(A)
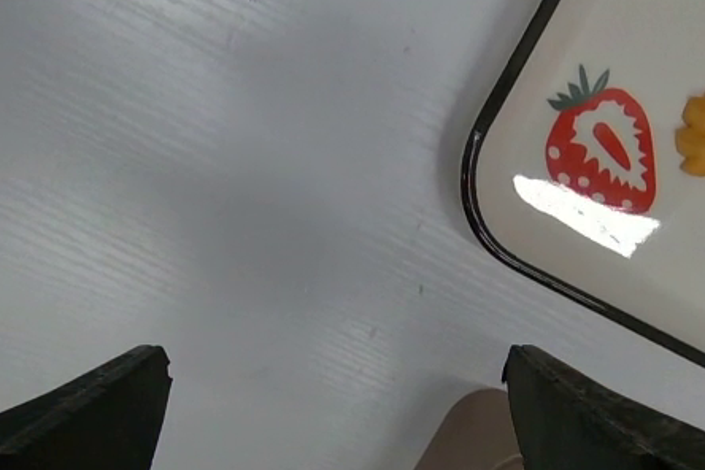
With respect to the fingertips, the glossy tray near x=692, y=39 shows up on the right side of the frame.
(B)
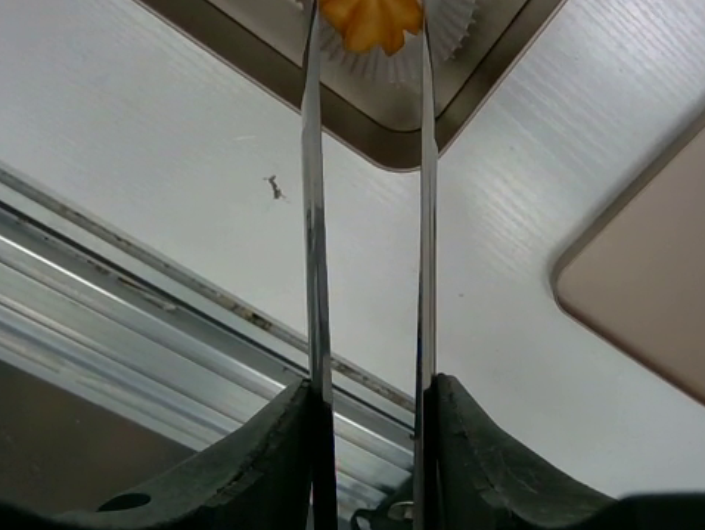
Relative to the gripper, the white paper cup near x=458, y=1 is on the right.
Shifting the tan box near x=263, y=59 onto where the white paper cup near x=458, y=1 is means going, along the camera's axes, 3.1 inches to the right, 0.7 inches up and 0.5 inches back.
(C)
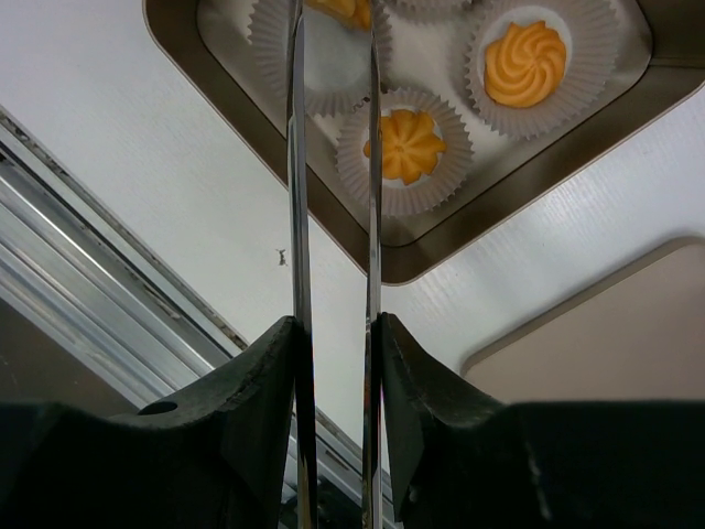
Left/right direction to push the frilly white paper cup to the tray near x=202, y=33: left.
